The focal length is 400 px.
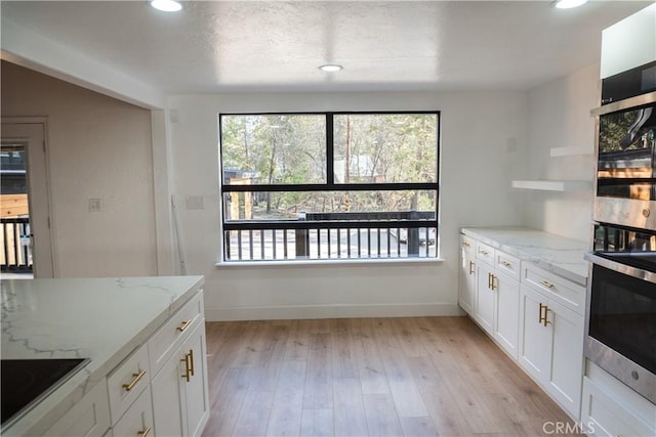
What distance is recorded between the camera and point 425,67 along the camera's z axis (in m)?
2.93

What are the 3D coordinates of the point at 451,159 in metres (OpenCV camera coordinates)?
(1.23, -0.59, 3.95)

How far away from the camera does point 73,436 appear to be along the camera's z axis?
1.07 meters

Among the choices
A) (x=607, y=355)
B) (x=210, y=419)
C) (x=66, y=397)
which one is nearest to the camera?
(x=66, y=397)

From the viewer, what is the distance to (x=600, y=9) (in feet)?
6.25

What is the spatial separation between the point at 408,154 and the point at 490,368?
212cm

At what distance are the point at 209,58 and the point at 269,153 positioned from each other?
1435mm

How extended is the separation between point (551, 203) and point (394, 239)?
148cm

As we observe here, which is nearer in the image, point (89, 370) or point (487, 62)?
point (89, 370)

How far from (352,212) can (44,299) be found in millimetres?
2772

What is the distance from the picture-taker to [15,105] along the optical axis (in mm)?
3795

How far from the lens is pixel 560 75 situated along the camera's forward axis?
3.22 m

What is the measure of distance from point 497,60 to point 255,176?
2389mm

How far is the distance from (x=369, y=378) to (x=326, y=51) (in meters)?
2.25

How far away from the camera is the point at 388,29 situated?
83.4 inches

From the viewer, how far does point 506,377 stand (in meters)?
2.83

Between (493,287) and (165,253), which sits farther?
(165,253)

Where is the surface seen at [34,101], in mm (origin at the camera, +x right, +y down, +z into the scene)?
(-2824, -1123, 3807)

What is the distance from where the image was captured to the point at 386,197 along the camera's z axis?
4062 mm

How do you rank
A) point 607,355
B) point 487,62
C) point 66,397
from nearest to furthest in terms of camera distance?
point 66,397
point 607,355
point 487,62

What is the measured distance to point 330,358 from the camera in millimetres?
3156

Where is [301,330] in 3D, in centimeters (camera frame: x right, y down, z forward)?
(-25, 106, 377)

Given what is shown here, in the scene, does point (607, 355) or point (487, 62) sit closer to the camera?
point (607, 355)
